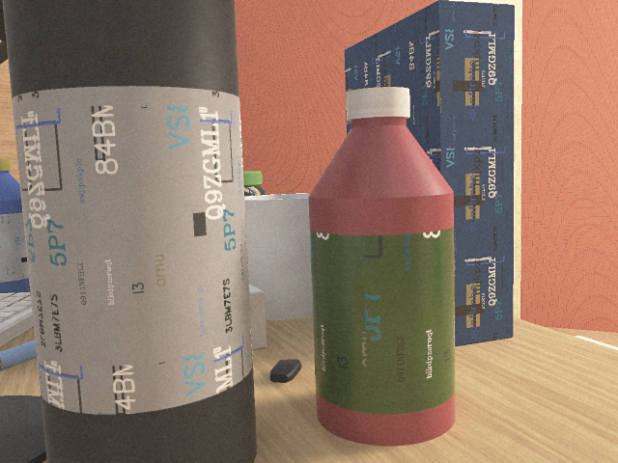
camera range to the spot at pixel (393, 153): 25.1 centimetres
the spot at pixel (259, 375) z distance from camera: 34.5 centimetres
nearer item, the plug located at (285, 370) vs the bottle located at (382, 281): the bottle
farther from camera (the spot at pixel (280, 433) vs the spot at pixel (484, 50)): the spot at pixel (484, 50)
Distance (the spot at pixel (115, 300), the plug located at (285, 370)): 15.6 centimetres
camera proximity the spot at pixel (29, 425) vs the spot at pixel (115, 300): the spot at pixel (115, 300)
the spot at pixel (13, 75) z-depth: 20.5 centimetres
